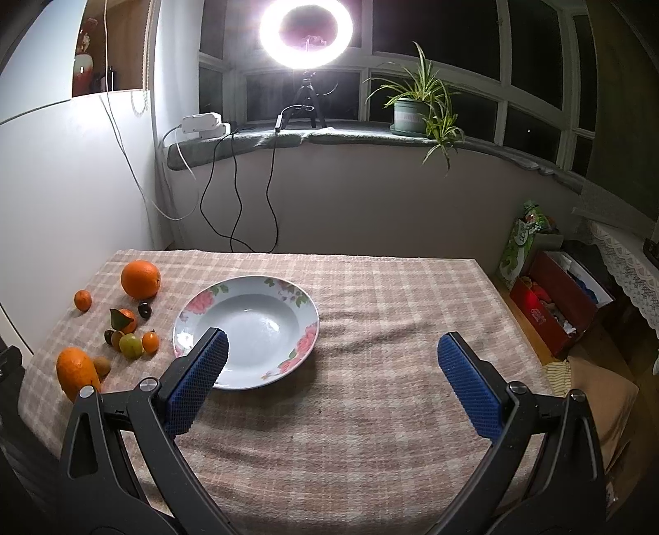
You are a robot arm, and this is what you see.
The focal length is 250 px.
Prompt: Distance, the point at x=423, y=304 to the point at x=238, y=102 in metres?
Response: 1.386

Prompt: how much behind the point at x=423, y=304 is the point at x=379, y=161
Measure in metres.
Response: 0.277

Prompt: Which is the more distant of the point at x=156, y=195 and the point at x=225, y=61?
Response: point at x=225, y=61

Prompt: How far is the point at x=163, y=98 from where the picture was taken in metres?
Response: 0.544

